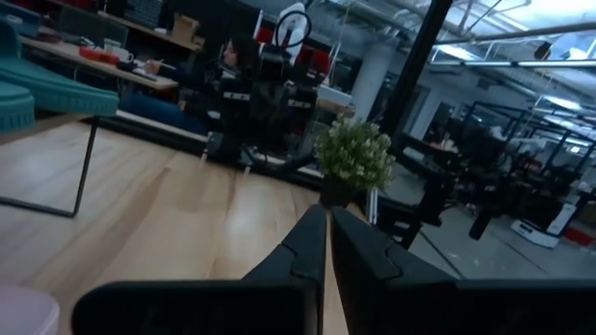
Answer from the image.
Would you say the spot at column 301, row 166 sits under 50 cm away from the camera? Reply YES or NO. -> NO
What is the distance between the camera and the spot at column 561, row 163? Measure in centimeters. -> about 434.5 cm
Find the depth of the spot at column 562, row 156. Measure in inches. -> about 171.9 in
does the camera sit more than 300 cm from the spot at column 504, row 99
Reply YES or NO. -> YES
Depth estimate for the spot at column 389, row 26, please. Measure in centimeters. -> about 475.4 cm
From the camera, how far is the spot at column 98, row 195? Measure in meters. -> about 0.440 m
